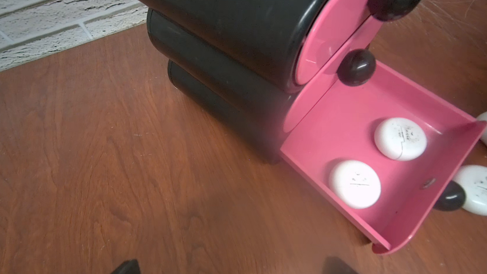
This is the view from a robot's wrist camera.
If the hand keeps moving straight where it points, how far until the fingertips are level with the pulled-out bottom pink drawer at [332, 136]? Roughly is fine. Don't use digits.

seventeen centimetres

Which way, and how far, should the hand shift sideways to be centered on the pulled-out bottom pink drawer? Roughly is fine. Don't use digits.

thirteen centimetres right

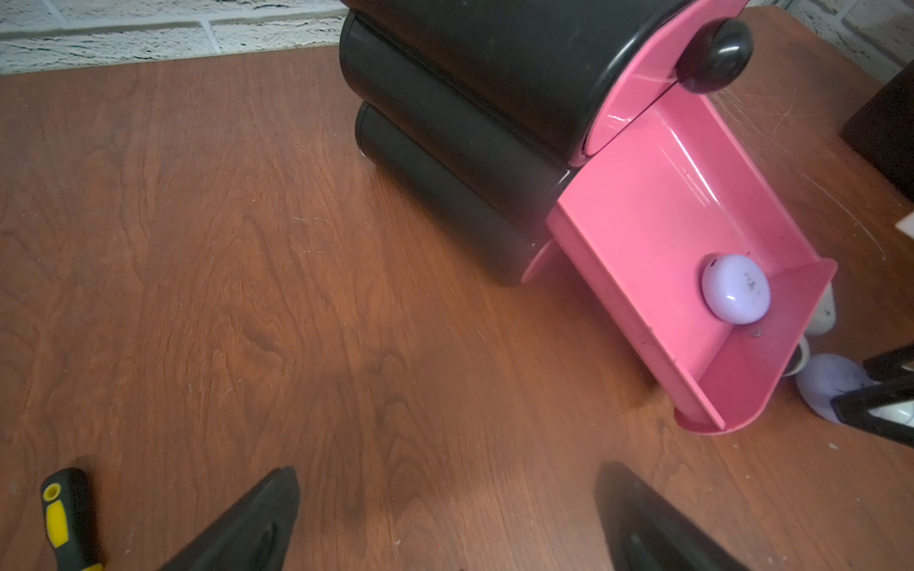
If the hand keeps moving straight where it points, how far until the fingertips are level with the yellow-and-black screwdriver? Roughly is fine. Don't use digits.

three centimetres

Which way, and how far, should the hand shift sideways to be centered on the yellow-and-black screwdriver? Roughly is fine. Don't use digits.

twenty-one centimetres left

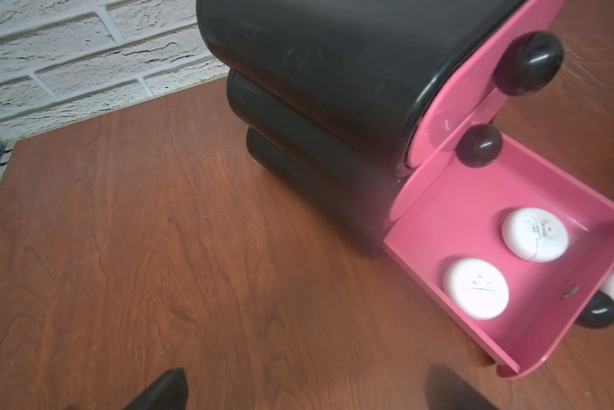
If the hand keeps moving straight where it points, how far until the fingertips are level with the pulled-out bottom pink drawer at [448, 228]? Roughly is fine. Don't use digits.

seventeen centimetres

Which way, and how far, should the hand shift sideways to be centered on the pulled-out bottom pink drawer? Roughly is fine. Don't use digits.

fourteen centimetres right

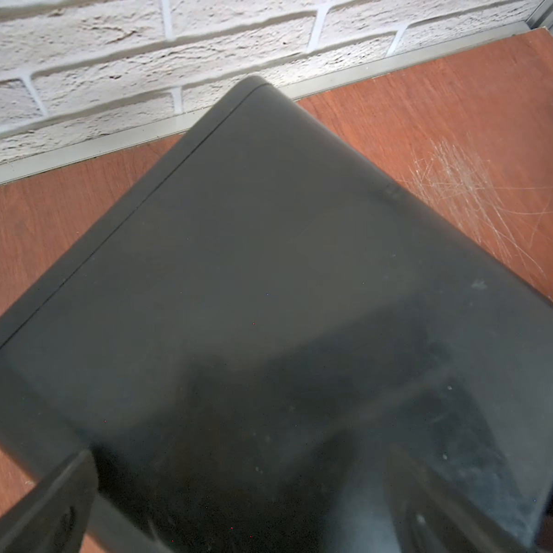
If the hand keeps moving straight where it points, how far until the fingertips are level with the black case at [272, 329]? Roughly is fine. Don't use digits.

four centimetres

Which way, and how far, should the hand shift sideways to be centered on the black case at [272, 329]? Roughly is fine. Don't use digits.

one centimetre right

